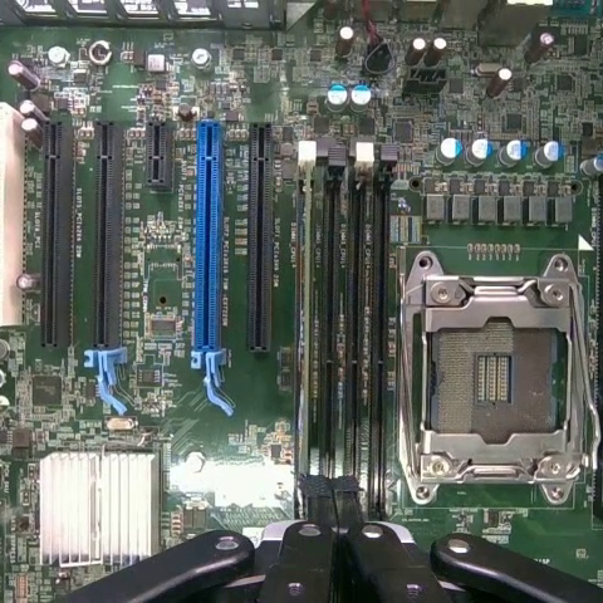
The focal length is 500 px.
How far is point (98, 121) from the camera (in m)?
0.194
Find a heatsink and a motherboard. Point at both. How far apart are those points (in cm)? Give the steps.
Heatsink: at (98, 506), depth ≈ 19.3 cm
Motherboard: at (156, 315), depth ≈ 20.4 cm
Difference in the image plane ≈ 7.8 cm
Depth difference = 20.4 - 19.3 = 1.1 cm
Total distance = sqrt(difference in the image plane^2 + depth difference^2) = sqrt(7.8^2 + 1.1^2) = 7.9 cm
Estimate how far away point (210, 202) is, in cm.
19.8
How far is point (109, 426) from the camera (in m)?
0.202
